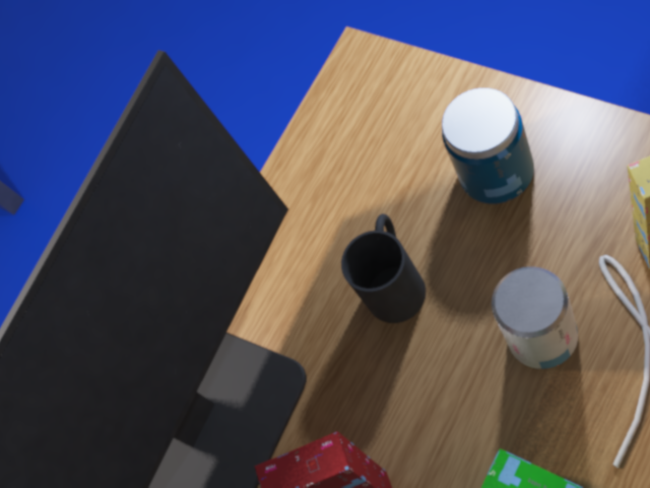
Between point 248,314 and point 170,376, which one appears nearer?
point 170,376

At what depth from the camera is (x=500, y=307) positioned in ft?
3.24

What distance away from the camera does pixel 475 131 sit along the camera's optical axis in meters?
1.06

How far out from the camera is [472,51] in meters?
2.12

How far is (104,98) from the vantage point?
2402 millimetres

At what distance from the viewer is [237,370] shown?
1.16 m

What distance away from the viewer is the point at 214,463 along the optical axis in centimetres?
112.3

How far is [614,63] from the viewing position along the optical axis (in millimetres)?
2006

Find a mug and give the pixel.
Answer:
(378, 267)

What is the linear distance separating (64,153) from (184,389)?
1.43 meters

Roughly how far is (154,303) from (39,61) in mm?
1727

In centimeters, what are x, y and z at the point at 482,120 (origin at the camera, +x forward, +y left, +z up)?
(106.7, -16.8, 13.1)

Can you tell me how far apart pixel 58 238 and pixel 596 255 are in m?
0.58

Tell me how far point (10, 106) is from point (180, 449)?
5.224 feet

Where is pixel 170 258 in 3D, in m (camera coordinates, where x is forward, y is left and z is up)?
(0.974, 0.151, -0.014)

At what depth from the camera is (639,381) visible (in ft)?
3.36

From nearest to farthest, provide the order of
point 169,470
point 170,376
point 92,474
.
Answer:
point 92,474 → point 170,376 → point 169,470

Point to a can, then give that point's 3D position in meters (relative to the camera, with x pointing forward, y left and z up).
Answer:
(535, 317), at (0.971, -0.204, -0.071)
